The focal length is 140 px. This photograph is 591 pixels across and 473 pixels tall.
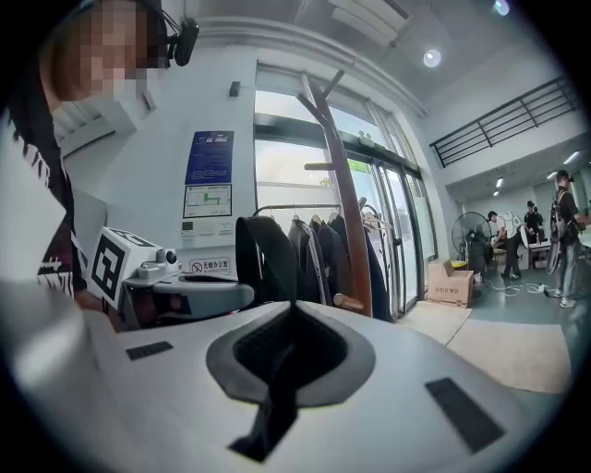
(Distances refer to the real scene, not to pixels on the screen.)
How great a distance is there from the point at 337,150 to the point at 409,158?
12.578 ft

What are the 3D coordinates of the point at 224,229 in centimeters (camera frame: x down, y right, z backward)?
(-3.2, -41.0, -76.0)

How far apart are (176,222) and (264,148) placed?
111.7cm

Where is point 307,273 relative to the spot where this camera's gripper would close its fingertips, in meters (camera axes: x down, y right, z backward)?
(0.125, 0.061, -0.518)

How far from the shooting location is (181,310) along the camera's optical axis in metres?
0.104

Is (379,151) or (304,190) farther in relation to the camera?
(379,151)

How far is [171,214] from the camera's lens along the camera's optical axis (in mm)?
669

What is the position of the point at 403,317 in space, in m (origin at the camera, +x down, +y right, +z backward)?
(1.225, 1.604, -1.592)

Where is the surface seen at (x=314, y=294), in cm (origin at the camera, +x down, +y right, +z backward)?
(26.4, 8.5, -59.2)

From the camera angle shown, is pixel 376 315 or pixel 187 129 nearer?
pixel 376 315

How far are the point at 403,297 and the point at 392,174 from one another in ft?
6.594

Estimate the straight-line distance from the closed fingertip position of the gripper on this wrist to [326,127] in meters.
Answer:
0.345

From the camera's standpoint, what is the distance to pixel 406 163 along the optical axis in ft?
7.173

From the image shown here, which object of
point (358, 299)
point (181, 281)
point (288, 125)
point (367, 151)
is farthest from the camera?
point (367, 151)

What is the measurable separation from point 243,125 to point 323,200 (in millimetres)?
1023

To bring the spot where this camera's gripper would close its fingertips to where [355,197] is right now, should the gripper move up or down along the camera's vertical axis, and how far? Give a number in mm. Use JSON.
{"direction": "up", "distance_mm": 124}

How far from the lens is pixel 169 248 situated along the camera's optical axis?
2.143 feet

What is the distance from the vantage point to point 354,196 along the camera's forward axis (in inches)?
9.65

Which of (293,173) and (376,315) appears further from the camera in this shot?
(293,173)

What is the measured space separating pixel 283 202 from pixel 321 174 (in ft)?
2.036

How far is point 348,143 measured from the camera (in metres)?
1.603

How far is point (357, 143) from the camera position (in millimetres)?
1669

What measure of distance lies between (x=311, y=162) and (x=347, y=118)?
151.1 centimetres

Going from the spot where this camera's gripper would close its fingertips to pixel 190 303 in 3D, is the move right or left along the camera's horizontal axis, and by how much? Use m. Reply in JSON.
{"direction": "left", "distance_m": 0.092}

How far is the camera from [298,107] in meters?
1.584

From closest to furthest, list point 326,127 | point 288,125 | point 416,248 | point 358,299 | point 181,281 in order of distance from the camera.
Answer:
point 181,281 < point 358,299 < point 326,127 < point 288,125 < point 416,248

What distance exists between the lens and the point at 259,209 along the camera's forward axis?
2.663 feet
